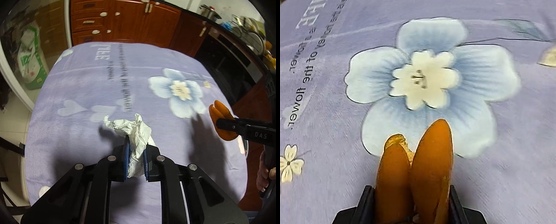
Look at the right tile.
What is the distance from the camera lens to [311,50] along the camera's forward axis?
26.4cm

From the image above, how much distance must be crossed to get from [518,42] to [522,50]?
0.040 feet

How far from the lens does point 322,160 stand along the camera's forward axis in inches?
7.57

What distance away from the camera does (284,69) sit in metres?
0.261

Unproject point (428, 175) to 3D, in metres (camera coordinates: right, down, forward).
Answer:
(0.005, 0.029, 0.103)

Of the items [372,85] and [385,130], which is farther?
[372,85]

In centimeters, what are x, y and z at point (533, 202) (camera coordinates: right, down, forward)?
(8.7, 6.5, 14.3)

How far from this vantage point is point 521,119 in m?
0.174

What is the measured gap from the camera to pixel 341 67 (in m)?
0.237

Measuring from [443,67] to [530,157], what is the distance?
0.113 metres

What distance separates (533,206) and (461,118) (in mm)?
92

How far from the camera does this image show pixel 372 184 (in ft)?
0.569

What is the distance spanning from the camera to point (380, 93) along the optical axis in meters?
0.211

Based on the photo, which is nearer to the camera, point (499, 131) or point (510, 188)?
point (510, 188)

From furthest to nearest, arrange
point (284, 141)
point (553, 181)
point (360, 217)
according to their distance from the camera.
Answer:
point (284, 141)
point (553, 181)
point (360, 217)

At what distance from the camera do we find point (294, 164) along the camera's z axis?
0.196 meters

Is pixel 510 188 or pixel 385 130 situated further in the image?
pixel 385 130

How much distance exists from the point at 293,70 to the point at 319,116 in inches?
3.62

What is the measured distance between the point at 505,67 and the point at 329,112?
0.175m

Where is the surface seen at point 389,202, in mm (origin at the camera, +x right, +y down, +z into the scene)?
(-14, 43, 100)

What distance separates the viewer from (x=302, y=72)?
250 millimetres

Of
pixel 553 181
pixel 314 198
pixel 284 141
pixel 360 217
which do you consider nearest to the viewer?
pixel 360 217
